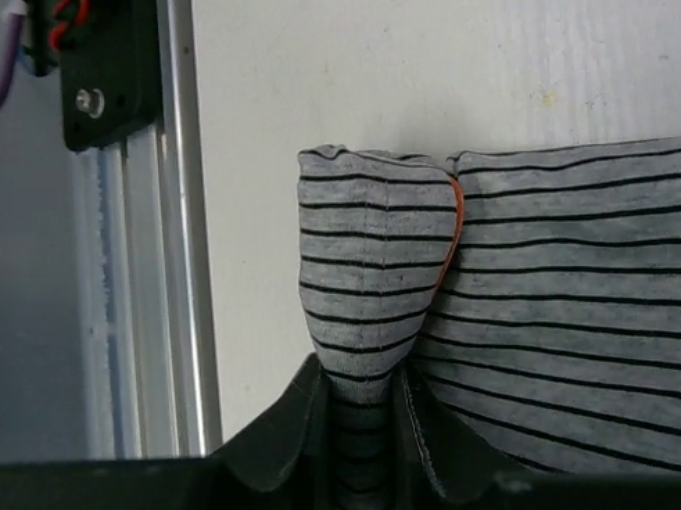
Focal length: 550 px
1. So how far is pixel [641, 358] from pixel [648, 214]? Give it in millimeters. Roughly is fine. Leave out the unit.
30
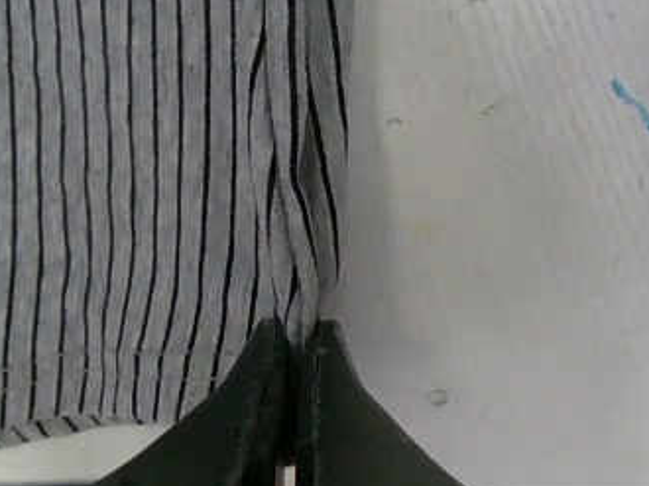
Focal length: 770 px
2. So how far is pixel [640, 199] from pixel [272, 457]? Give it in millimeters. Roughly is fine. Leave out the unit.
118
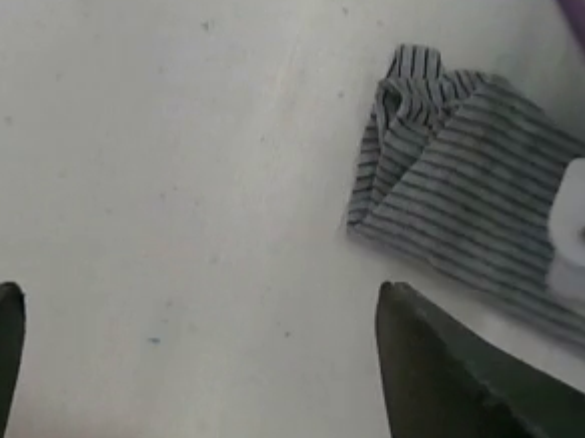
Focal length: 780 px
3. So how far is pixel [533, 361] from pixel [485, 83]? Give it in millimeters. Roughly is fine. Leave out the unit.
132
